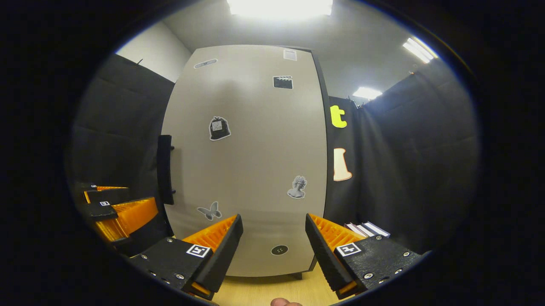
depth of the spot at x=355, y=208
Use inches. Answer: 25.4 inches, roughly.
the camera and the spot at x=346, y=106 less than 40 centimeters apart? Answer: nope
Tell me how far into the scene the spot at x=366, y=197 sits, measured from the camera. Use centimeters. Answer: Somewhere near 60.5 centimeters.
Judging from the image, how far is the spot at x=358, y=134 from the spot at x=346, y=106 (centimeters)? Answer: My estimate is 27.8 centimeters.
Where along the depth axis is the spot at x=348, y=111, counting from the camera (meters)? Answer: About 0.846 meters.
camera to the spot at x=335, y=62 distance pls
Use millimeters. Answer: That's 1183 millimeters.
